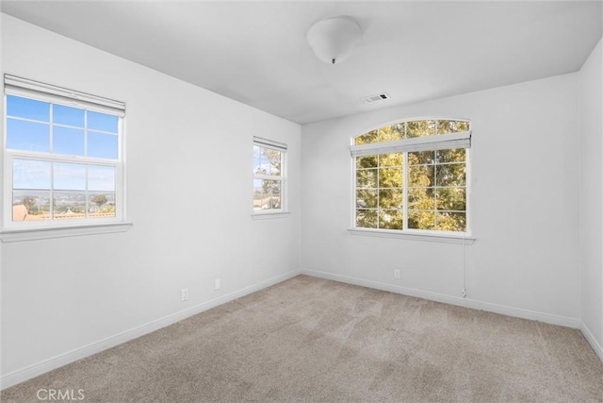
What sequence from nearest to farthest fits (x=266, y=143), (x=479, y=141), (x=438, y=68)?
(x=438, y=68) → (x=479, y=141) → (x=266, y=143)

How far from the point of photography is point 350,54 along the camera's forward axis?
2.25m

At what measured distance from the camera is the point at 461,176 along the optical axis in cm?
351

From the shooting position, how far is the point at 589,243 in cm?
256

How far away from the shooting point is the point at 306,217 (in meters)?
4.79

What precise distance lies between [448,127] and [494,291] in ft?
6.64

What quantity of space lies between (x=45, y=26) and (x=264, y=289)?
11.5ft

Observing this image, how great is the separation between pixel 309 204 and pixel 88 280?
313cm

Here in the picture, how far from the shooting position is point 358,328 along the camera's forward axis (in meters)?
2.82

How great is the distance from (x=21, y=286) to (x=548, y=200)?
4.72 metres

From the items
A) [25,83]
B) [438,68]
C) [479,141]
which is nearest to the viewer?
[25,83]

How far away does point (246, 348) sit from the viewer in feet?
8.07

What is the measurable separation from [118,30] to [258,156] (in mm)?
2227

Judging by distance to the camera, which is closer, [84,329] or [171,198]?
[84,329]

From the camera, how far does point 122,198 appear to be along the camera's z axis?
8.58 ft

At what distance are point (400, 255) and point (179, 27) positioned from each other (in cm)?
353

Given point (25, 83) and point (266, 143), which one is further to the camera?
point (266, 143)

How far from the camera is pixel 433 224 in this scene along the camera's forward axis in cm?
371

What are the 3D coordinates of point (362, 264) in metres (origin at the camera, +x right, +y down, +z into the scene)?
(0.91, 0.94, 4.21)

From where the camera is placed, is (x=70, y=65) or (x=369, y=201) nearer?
(x=70, y=65)

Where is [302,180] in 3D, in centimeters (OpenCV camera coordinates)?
(2, -36, 483)

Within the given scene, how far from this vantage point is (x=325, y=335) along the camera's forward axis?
269cm

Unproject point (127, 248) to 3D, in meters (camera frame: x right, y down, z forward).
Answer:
(-1.60, 0.43, 2.60)
